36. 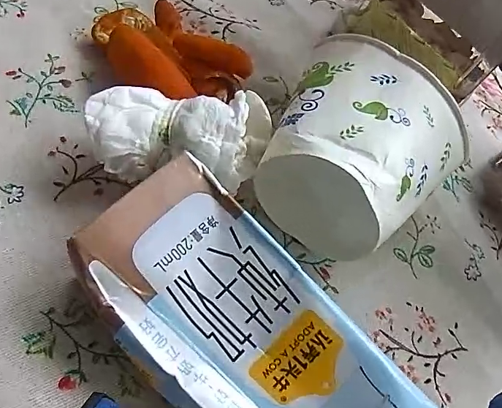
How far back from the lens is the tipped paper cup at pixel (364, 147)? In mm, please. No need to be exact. 151
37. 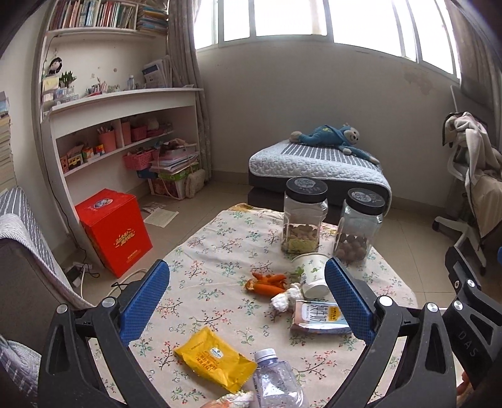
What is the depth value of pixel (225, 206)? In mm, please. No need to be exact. 1193
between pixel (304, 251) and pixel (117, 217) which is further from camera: pixel (117, 217)
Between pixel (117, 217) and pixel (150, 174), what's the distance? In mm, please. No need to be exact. 651
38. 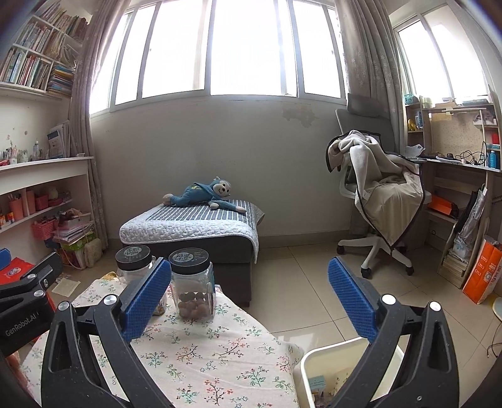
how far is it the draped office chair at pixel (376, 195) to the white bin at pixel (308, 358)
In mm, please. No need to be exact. 781
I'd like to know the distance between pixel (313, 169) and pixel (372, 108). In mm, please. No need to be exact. 697
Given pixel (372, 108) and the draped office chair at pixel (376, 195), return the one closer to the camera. draped office chair at pixel (376, 195)
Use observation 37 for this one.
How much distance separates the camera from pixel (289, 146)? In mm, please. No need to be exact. 884
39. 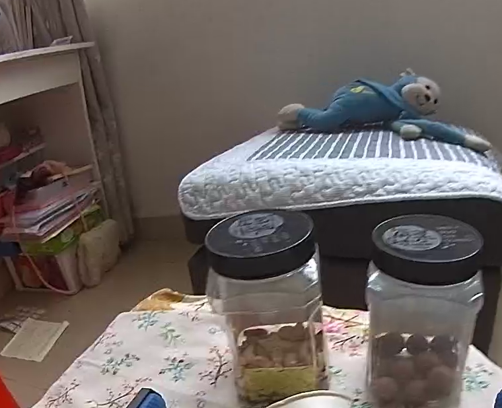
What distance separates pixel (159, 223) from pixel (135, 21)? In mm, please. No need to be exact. 708
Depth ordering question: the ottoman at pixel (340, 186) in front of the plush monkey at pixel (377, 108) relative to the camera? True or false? true
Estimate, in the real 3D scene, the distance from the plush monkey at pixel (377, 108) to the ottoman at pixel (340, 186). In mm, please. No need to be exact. 345
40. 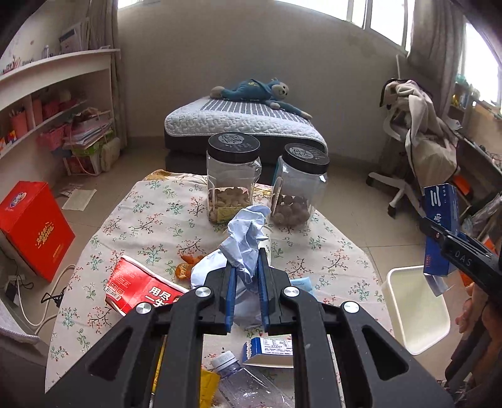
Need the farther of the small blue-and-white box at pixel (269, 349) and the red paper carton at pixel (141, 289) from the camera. red paper carton
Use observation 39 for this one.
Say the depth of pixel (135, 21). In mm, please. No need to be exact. 1220
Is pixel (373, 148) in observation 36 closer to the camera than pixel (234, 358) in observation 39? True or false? true
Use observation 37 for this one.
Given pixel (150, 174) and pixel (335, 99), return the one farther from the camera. pixel (150, 174)
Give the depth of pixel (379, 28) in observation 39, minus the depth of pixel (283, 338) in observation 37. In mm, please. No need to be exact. 757
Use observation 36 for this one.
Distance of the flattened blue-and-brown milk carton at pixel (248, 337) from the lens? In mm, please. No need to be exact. 129
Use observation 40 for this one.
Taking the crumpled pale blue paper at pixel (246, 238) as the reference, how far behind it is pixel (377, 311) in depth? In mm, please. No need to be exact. 148
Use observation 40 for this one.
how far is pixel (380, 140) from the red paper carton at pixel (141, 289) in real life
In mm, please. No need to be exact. 1638
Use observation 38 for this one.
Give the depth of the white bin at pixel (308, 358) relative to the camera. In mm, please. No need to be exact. 282
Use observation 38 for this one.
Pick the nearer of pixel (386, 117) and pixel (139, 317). pixel (139, 317)
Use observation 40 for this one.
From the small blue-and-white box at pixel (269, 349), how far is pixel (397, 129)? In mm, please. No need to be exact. 1296
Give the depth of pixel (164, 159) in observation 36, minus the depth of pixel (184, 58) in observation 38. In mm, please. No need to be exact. -895
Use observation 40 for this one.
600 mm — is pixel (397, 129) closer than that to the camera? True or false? false
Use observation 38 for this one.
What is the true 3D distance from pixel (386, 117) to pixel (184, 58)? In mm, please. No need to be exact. 1580
